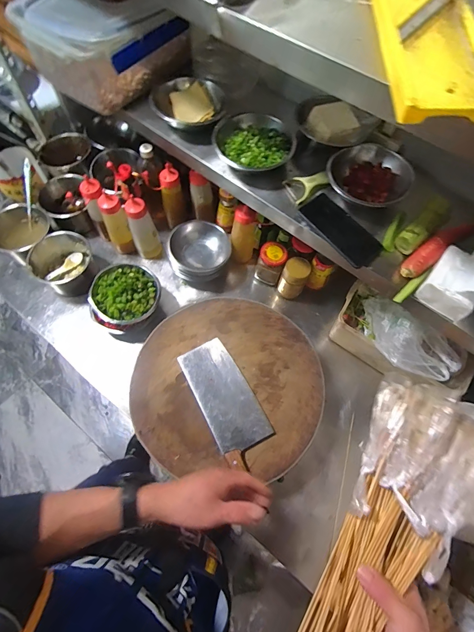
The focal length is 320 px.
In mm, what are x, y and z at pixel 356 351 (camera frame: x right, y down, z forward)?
(312, 93, 833)

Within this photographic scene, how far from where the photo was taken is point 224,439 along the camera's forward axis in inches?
25.44

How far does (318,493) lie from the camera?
69.5 cm

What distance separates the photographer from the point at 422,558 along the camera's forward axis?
0.383 meters

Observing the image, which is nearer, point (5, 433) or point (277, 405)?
point (277, 405)

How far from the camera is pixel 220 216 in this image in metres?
0.944

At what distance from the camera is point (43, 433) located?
1546mm

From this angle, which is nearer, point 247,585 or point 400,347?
point 400,347

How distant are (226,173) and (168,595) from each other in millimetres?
730

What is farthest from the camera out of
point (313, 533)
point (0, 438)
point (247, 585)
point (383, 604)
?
point (0, 438)

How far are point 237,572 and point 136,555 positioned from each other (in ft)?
2.752

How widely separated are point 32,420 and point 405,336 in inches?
65.06

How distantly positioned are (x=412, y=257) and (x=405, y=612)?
20.03 inches

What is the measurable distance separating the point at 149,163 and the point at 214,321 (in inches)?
18.03

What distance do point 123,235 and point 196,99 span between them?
38.6 cm

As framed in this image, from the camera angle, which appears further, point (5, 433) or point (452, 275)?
point (5, 433)

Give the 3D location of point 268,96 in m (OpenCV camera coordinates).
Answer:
(0.083, -0.580, 0.843)

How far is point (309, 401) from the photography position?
692 mm

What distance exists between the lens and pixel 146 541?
18.65 inches

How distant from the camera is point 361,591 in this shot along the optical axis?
0.386 metres

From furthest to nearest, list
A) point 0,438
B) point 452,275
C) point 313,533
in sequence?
point 0,438, point 313,533, point 452,275

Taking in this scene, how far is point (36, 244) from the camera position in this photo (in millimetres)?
822

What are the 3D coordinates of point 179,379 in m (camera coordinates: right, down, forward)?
(-0.125, 0.140, 0.700)
